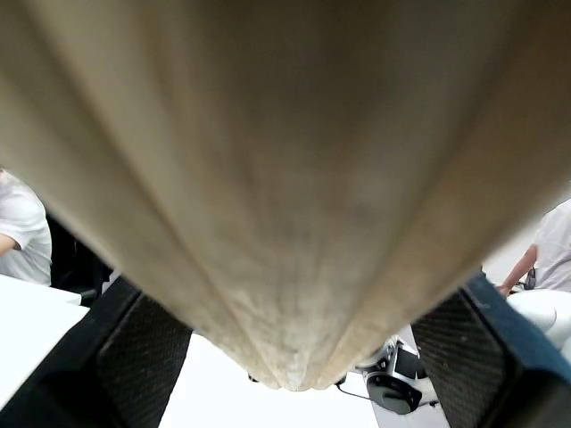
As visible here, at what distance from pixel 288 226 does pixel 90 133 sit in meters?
0.056

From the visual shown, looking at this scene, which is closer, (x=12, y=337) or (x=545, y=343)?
(x=545, y=343)

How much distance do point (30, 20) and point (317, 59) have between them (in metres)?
0.089

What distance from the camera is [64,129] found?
0.070 m

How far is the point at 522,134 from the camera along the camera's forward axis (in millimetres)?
57

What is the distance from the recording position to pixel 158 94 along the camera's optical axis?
2.44 inches

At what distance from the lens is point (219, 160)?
0.203 feet

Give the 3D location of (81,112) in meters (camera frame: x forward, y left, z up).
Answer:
(0.069, 0.054, 0.030)

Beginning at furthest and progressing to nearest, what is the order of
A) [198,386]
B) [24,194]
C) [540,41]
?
[24,194]
[198,386]
[540,41]

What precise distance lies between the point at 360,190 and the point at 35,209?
123.6 centimetres

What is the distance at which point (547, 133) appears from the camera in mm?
57

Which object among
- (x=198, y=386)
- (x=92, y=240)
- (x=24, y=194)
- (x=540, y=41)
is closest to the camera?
(x=540, y=41)

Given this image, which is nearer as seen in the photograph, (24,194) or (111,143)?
(111,143)

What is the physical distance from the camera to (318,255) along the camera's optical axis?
6.5 cm

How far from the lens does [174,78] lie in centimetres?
6.0

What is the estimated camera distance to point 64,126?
70mm

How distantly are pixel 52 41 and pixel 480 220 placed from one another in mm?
117

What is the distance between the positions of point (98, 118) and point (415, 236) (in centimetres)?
8.3

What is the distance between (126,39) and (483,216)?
0.090 meters

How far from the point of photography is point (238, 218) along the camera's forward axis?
64 millimetres

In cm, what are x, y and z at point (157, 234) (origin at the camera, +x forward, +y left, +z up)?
(6.8, 3.4, -0.1)

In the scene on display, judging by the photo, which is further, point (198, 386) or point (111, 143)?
point (198, 386)

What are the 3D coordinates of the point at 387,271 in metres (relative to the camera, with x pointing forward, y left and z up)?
(0.065, -0.023, -0.010)
